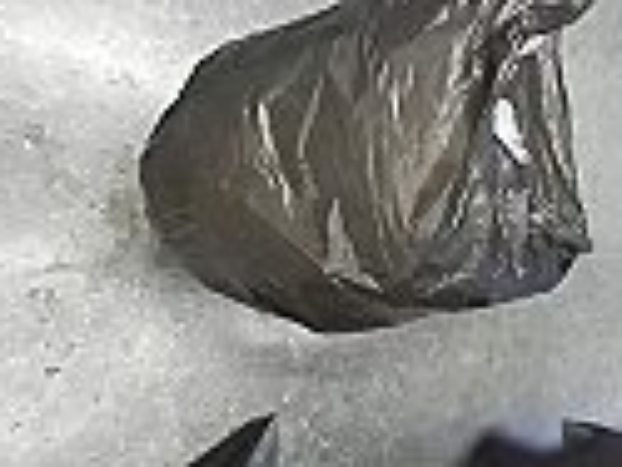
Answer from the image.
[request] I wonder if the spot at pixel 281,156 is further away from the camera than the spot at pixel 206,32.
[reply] no
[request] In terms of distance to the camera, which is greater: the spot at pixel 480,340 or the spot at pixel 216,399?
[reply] spot at pixel 480,340
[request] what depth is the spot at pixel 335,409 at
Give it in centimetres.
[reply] 49.1
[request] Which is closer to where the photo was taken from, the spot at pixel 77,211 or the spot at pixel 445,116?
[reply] spot at pixel 445,116
